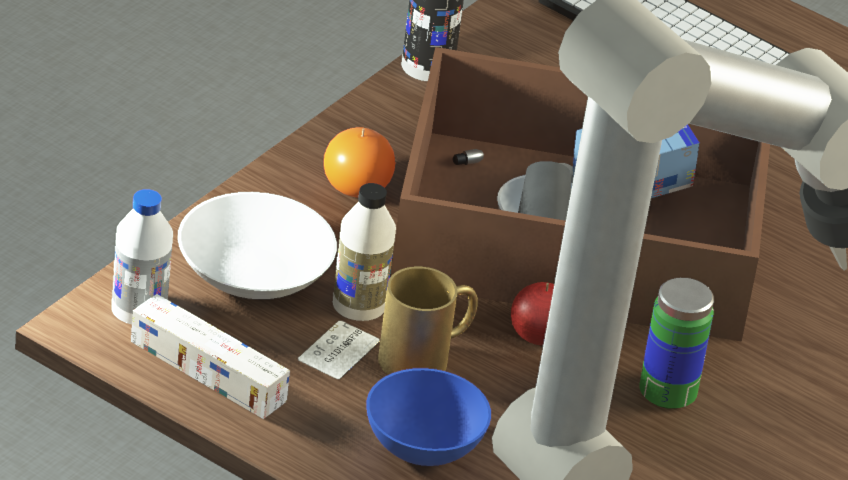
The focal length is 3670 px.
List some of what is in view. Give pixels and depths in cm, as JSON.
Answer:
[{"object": "mug", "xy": [421, 319], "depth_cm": 393.9}, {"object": "bottle", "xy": [141, 255], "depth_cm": 396.2}]

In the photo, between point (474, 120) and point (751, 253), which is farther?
point (474, 120)

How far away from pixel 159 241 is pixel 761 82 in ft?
2.587

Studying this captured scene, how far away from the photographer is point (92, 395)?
198.19 inches

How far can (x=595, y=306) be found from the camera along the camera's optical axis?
352.7cm

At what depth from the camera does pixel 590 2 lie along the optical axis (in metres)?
4.583

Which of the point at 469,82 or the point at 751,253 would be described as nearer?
the point at 751,253

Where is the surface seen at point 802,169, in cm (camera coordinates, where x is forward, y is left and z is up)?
(363.5, -37.5, 7.0)

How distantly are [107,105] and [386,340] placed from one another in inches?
65.85

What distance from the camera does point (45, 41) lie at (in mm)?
5678

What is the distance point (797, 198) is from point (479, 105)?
391 mm

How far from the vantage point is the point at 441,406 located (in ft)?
12.930

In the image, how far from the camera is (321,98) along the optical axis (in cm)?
563.7

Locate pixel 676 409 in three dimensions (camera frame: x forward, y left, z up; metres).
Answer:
(4.006, -0.275, -0.185)

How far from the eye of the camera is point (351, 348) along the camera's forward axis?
4.028 metres

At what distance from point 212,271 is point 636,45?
2.910ft

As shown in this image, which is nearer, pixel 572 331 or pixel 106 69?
pixel 572 331

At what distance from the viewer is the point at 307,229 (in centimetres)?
414.2
